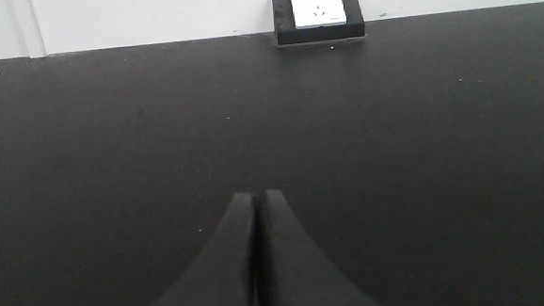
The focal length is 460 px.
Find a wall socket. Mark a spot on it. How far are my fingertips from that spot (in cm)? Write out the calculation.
Where the fingertips would meet: pixel (258, 220), depth ≈ 12.0 cm
Wall socket: pixel (318, 7), depth ≈ 80.0 cm
Ahead = object depth - fingertip depth = 80.0 - 12.0 = 68.0 cm
Right of the fingertips ≈ 10.6 cm
Down from the fingertips ≈ -19.9 cm
Straight-line distance = √(ahead² + right² + down²) = √(68.0² + 10.6² + (-19.9)²) = 71.6 cm
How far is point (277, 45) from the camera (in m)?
0.786
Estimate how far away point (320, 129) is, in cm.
50.3
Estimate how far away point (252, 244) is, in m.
0.093
